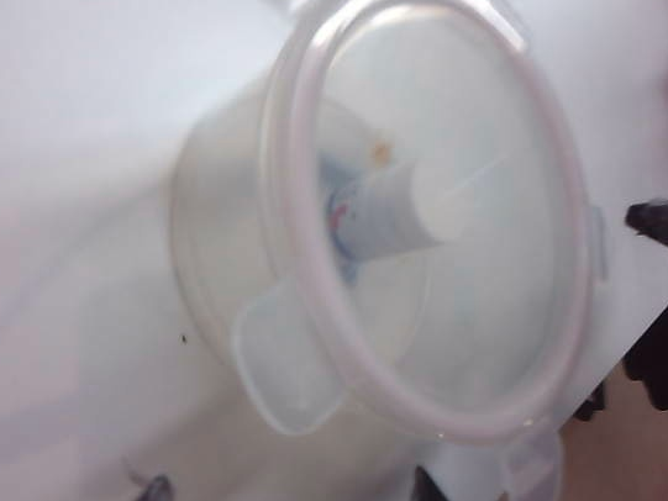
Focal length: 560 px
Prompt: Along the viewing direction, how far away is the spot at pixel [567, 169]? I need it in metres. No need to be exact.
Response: That's 0.24 metres.

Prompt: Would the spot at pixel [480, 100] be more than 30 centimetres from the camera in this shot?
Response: no

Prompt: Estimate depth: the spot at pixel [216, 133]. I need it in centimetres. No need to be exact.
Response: 22 centimetres, roughly.

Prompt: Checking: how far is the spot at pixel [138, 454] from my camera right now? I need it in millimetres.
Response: 183 millimetres, roughly.

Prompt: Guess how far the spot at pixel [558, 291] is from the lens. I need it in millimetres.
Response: Roughly 231 millimetres from the viewpoint.

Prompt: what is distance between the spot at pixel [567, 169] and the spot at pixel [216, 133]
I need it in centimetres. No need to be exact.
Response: Straight line: 15 centimetres.

